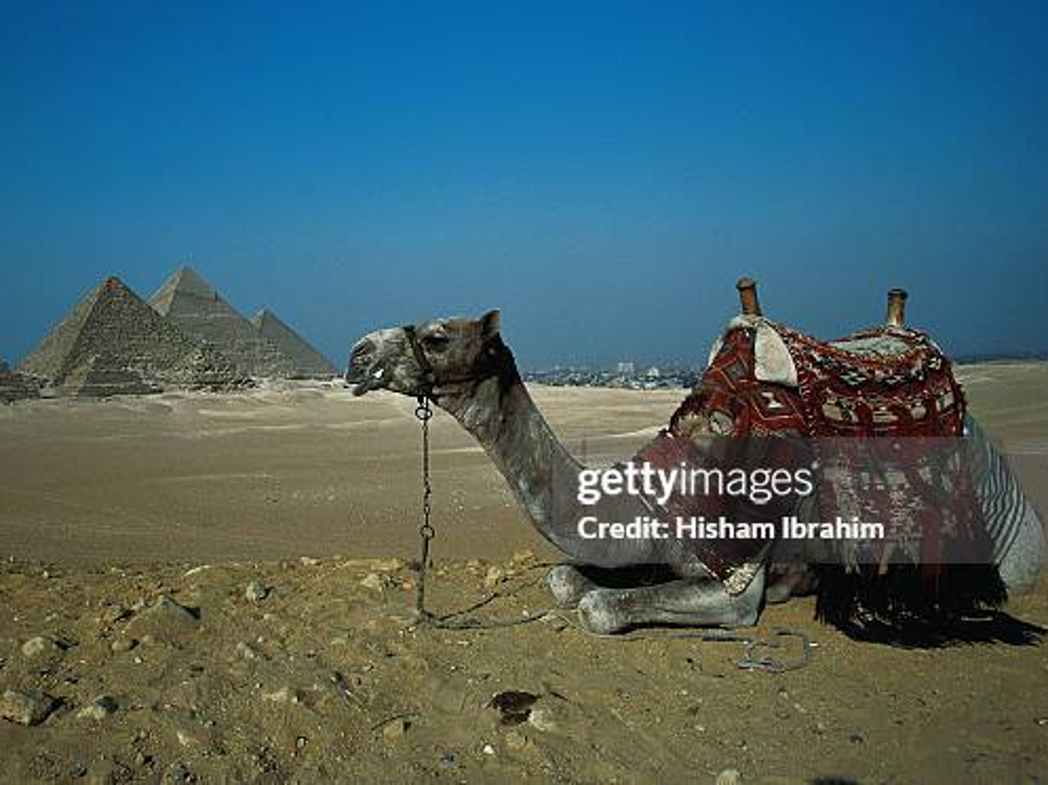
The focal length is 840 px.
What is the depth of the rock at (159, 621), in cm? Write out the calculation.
Endpoints: (130, 622), (199, 624)
Real span ~ 35.7 cm
Apparent span = sqrt((199 - 130)**2 + (624 - 622)**2) = 69 px
Depth = focal length * real span / apparent span = 840 * 35.7 / 69 = 434.6 cm
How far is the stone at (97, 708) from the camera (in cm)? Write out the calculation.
Endpoints: (80, 719), (115, 698)
Real span ~ 16.2 cm
Apparent span = sqrt((115 - 80)**2 + (719 - 698)**2) = 41 px
Depth = focal length * real span / apparent span = 840 * 16.2 / 41 = 331.9 cm
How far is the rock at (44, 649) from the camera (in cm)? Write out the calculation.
Endpoints: (20, 650), (63, 646)
Real span ~ 20.5 cm
Apparent span = sqrt((63 - 20)**2 + (650 - 646)**2) = 43 px
Depth = focal length * real span / apparent span = 840 * 20.5 / 43 = 400.5 cm
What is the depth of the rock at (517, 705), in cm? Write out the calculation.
Endpoints: (488, 703), (536, 703)
Real span ~ 20.2 cm
Apparent span = 536 - 488 = 48 px
Depth = focal length * real span / apparent span = 840 * 20.2 / 48 = 353.5 cm
